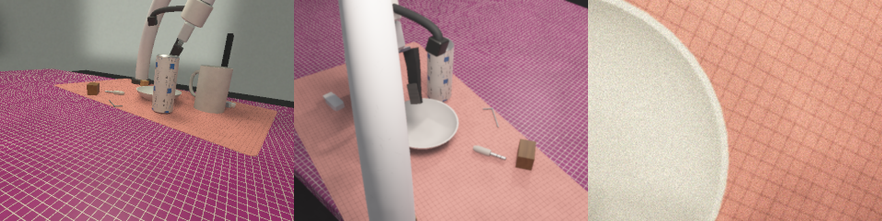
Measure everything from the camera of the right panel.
(1) For the log: distance between the surface at (820,110) and the surface at (805,103)? Roughly is fine.
Solution: approx. 0.01 m
(2) The surface at (766,98) is how far from the camera? Roughly is fine.
Solution: approx. 0.22 m
(3) Tell me the distance from the viewpoint to the surface at (820,110). Roughly is fine.
Solution: approx. 0.23 m
(4) Report the depth value at the surface at (844,98). Roughly is fine.
Solution: approx. 0.23 m
(5) what depth is the surface at (805,103) at
Roughly is fine.
Solution: approx. 0.23 m
(6) Tell me how far it is between the surface at (737,193) and the surface at (844,98). Roughly is fine.
Solution: approx. 0.08 m
